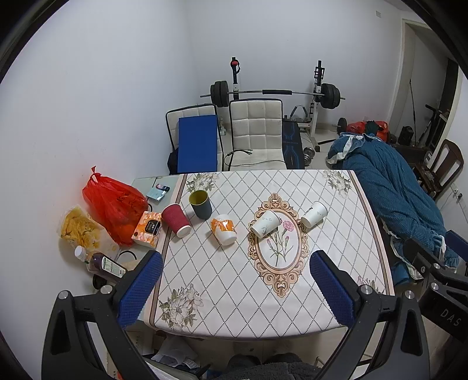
Q1. Of the two, the orange box and the patterned cloth, which one is farther back?
A1. Of the orange box and the patterned cloth, the camera is farther from the orange box.

Q2. Width across the orange-and-white cup at (223, 229), please.
A2. The real width of the orange-and-white cup at (223, 229) is roughly 7.5 centimeters.

Q3. What is the depth value of the dark green cup at (200, 204)?
A3. The dark green cup at (200, 204) lies at roughly 63.2 centimeters from the camera.

Q4. Need depth of the red plastic bag from the camera.
A4. The distance from the camera to the red plastic bag comes out to 58.6 centimeters.

Q5. Tell me how far into the scene the orange-and-white cup at (223, 229) sits, measured from the camera.
A5. The range from the camera to the orange-and-white cup at (223, 229) is 60.2 centimeters.

Q6. How far off is the orange-and-white cup at (223, 229) from the patterned cloth at (234, 292)?
A6. As the crow flies, the patterned cloth to the orange-and-white cup at (223, 229) is 21.7 centimeters.

Q7. Could you estimate how far the red ribbed cup at (176, 219) is from the camera?
A7. From the look of it, the red ribbed cup at (176, 219) is 63.9 centimeters from the camera.

